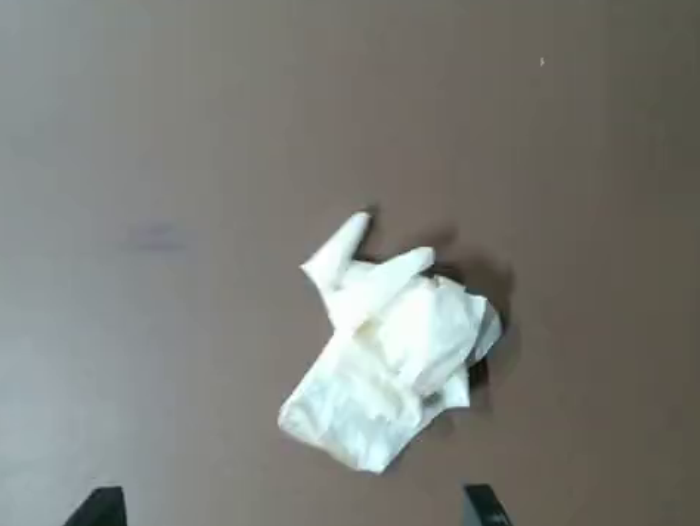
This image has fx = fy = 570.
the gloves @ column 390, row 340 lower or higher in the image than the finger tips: Higher.
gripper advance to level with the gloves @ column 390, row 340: 8.5 inches.
